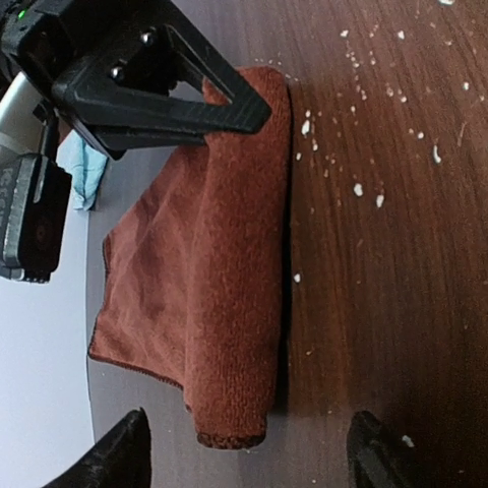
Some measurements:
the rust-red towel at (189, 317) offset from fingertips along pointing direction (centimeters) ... 4.4
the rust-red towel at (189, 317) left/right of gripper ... left
